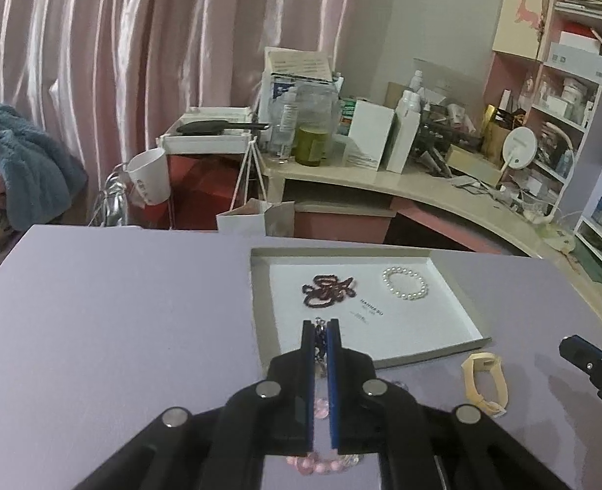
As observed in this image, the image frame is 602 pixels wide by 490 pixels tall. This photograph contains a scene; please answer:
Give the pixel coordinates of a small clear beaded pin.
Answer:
(320, 341)

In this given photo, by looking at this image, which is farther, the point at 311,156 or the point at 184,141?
the point at 311,156

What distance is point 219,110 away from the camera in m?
0.893

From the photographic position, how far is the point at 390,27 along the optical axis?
0.872m

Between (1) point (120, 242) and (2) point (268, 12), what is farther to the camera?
(2) point (268, 12)

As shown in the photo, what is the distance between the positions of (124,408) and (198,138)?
560 millimetres

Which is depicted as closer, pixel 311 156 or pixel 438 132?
pixel 311 156

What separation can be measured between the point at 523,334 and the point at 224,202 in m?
0.699

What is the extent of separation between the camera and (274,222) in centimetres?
75.8

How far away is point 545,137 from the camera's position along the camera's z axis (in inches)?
32.67

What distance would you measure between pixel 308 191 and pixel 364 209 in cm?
16.8

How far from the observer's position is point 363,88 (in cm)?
102.2

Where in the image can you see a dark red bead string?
[328,290]

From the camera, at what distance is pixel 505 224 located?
0.744m

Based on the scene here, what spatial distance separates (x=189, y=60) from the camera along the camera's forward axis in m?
0.828

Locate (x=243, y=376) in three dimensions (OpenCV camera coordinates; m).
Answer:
(-0.060, 0.134, 0.285)

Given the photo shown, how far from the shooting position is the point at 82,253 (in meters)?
0.386

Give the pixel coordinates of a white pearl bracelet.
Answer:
[404,282]

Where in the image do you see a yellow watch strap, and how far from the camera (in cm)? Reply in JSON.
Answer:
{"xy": [484, 380], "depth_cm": 30.5}

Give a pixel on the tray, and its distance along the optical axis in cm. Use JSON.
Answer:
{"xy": [263, 323], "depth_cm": 34.1}

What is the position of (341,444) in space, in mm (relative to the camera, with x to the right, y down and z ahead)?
(9, 47, 60)

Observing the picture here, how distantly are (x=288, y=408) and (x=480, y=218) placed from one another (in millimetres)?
849
